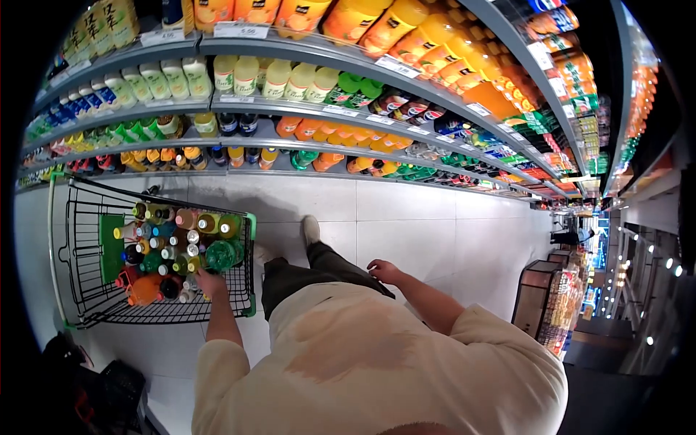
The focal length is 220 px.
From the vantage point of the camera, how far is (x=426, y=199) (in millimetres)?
1935

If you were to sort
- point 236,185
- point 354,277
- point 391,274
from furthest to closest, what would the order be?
point 236,185 > point 354,277 > point 391,274

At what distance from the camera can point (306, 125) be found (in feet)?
2.660

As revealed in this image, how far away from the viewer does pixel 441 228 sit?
2.043m

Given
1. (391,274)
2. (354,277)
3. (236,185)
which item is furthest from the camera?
(236,185)

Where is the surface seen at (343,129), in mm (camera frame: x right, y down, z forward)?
(-54, -356, 834)

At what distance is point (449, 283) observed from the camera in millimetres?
2082

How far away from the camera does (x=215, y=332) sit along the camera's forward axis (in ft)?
1.348

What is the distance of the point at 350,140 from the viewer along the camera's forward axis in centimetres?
98.3

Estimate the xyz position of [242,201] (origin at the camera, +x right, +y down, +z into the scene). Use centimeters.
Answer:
(-72.5, -10.8, 129.1)

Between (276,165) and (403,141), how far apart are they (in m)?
0.762

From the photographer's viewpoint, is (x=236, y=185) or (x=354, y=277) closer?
(x=354, y=277)

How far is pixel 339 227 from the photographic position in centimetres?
180.0

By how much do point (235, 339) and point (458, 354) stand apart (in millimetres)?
484

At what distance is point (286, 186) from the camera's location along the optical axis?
137.1 cm

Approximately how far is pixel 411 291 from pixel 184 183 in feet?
4.388

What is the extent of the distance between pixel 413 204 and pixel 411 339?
1.677m

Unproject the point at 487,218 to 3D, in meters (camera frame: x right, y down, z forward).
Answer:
(1.606, -0.011, 2.401)

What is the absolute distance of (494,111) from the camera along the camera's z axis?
751mm

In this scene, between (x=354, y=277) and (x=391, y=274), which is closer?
(x=391, y=274)

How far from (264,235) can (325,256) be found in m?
0.555

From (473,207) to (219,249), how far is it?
2.407 meters
